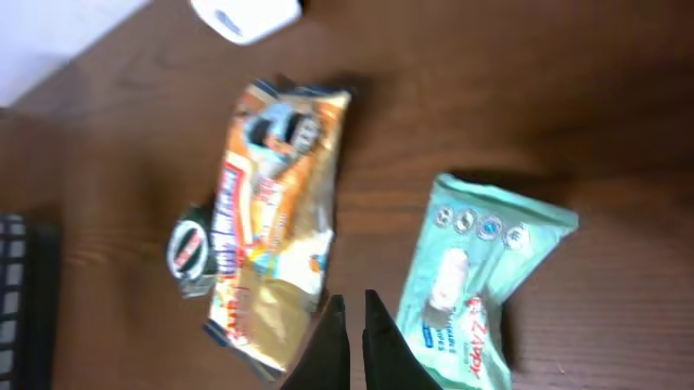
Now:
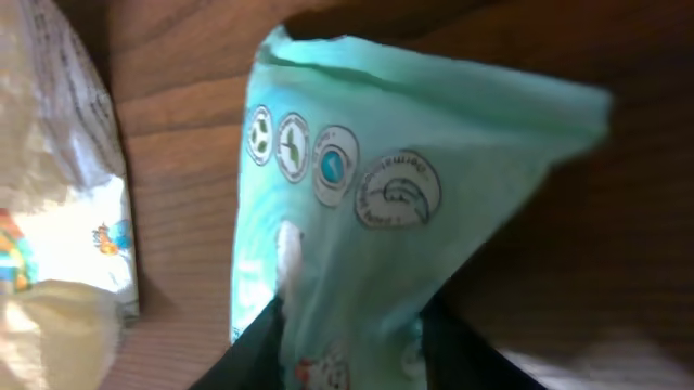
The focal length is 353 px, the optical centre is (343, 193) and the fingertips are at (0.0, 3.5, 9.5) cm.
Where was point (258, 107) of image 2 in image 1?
[445, 204]
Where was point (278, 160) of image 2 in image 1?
[454, 225]
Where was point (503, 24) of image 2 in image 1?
[548, 192]
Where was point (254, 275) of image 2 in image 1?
[427, 275]
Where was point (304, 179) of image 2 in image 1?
[470, 231]
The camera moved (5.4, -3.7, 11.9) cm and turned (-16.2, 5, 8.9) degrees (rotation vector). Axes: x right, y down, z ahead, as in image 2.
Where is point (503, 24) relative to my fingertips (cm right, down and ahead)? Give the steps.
In image 1: (548, 192)
Lens distortion: small
Without the rotation = (548, 192) rotated by (16.2, -5, -8.9) degrees = (508, 62)
Disparity in y = 62 - 24 = 38 px
Pixels from centre = 62 - 193 = -131 px
Depth = (focal length * move down - pixels from centre * move ahead) / disparity = (353 * (-3.7) - (-131) * 11.9) / 38 = (-1306.1 - (-1558.9)) / 38 = 252.8 / 38 = 6.7 cm
Right of the camera = (x - centre x) * depth / focal length = (503 - 343) * 6.7 / 353 = 3.0 cm
Down from the camera = (y - centre y) * depth / focal length = (24 - 193) * 6.7 / 353 = -3.2 cm
Offset = (right, down, depth) - fingertips = (3.0, -3.2, 6.7) - (0.0, 3.5, 9.5) = (3.0, -6.7, -2.8) cm
Is that point where the fingertips would close? no
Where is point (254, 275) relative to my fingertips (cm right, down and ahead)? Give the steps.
In image 1: (427, 275)
Lens distortion: small
Without the rotation = (427, 275) rotated by (16.2, -5, -8.9) degrees = (397, 163)
Disparity in x = 397 - 254 = 143 px
Pixels from centre = 397 - 343 = 54 px
Depth = (focal length * move right - pixels from centre * move ahead) / disparity = (353 * 5.4 - 54 * 11.9) / 143 = (1906.2 - 642.6) / 143 = 1263.6 / 143 = 8.8 cm
Right of the camera = (x - centre x) * depth / focal length = (254 - 343) * 8.8 / 353 = -2.2 cm
Down from the camera = (y - centre y) * depth / focal length = (275 - 193) * 8.8 / 353 = 2.0 cm
Offset = (right, down, depth) - fingertips = (-2.2, 2.0, 8.8) - (0.0, 3.5, 9.5) = (-2.2, -1.5, -0.7) cm
Is that point where the fingertips would close? maybe
